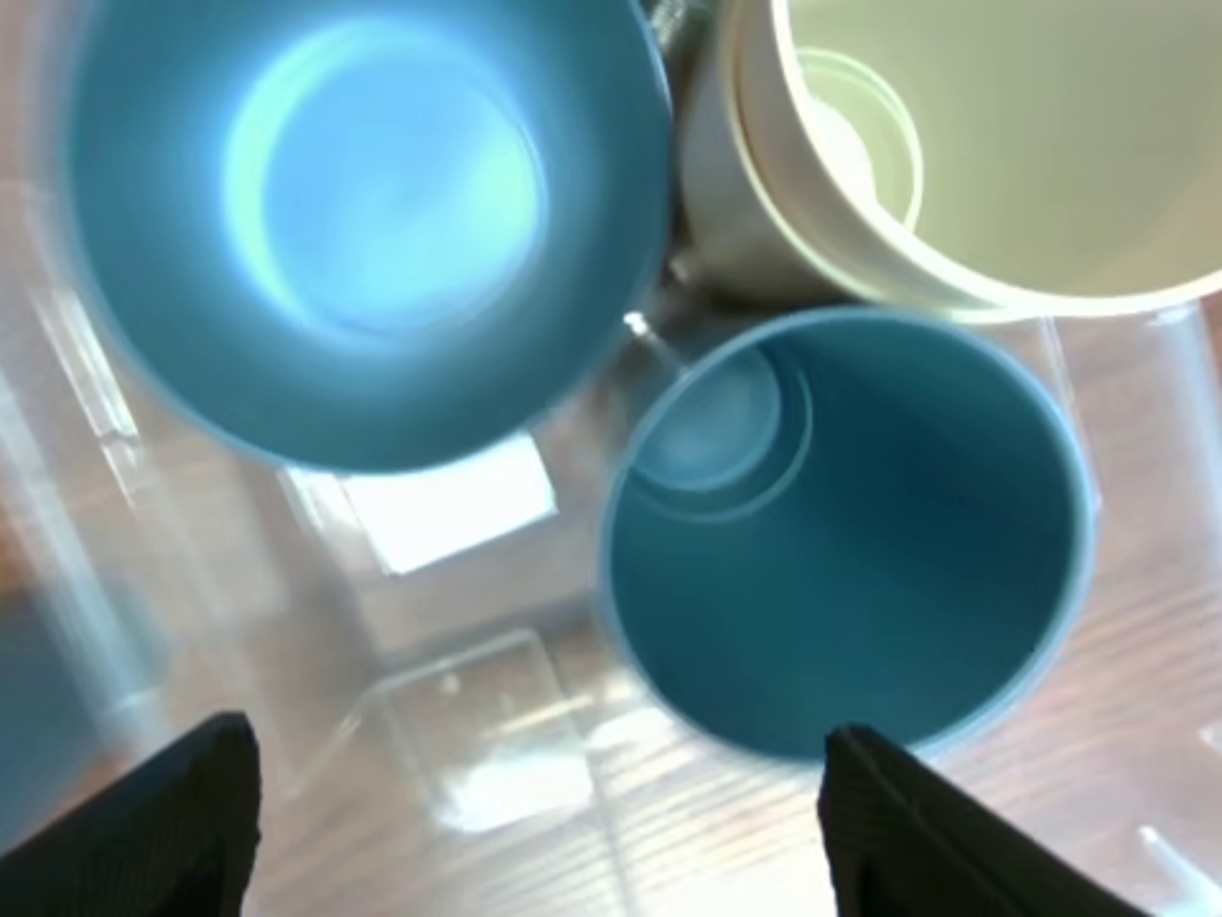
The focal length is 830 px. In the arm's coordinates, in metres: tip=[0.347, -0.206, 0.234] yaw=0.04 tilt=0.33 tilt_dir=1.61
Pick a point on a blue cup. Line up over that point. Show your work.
Blue cup: at (367, 169)
Going straight down, the gripper lands at: (544, 469)
Error right in the image ~ -0.063 m
Error up in the image ~ 0.109 m
Image right, in the arm's axes = (cos(yaw), sin(yaw)) = (cos(0.04), sin(0.04)) = (0.999, 0.040)
Image up, in the arm's axes = (-sin(yaw), cos(yaw)) = (-0.040, 0.999)
Move = error right * image right + error up * image up = -0.063 * (0.999, 0.040) + 0.109 * (-0.040, 0.999) = (-0.067, 0.106) m
Target = tip + move = (0.347, -0.206) + (-0.067, 0.106) = (0.280, -0.100) m
Distance to move = sqrt((-0.067)**2 + 0.106**2) = 0.125 m
Lined up already (within 0.02 m)? 0.125 >= 0.02, so no
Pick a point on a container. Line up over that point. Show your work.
Container: at (355, 607)
Going straight down, the gripper lands at: (544, 469)
Error right in the image ~ -0.077 m
Error up in the image ~ -0.060 m
Image right, in the arm's axes = (cos(yaw), sin(yaw)) = (cos(0.04), sin(0.04)) = (0.999, 0.040)
Image up, in the arm's axes = (-sin(yaw), cos(yaw)) = (-0.040, 0.999)
Move = error right * image right + error up * image up = -0.077 * (0.999, 0.040) + (-0.060) * (-0.040, 0.999) = (-0.075, -0.063) m
Target = tip + move = (0.347, -0.206) + (-0.075, -0.063) = (0.272, -0.269) m
Distance to move = sqrt((-0.075)**2 + (-0.063)**2) = 0.098 m
Lined up already (within 0.02 m)? 0.098 >= 0.02, so no
